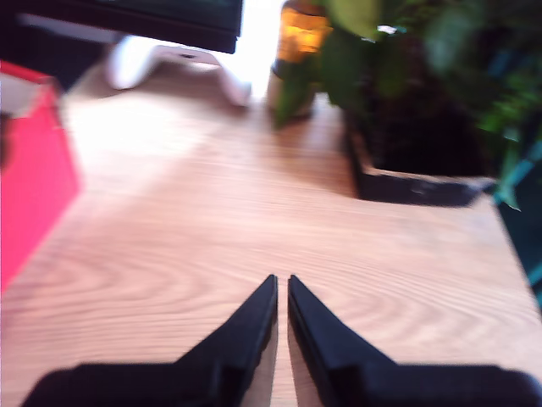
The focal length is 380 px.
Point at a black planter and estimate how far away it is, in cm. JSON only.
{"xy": [414, 182], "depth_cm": 34.3}
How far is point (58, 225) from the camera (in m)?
0.310
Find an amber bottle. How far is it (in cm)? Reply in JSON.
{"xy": [305, 30], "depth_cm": 35.9}
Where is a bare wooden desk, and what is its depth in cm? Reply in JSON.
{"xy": [212, 229], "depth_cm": 32.6}
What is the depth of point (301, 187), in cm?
37.1
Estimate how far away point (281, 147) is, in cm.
40.5
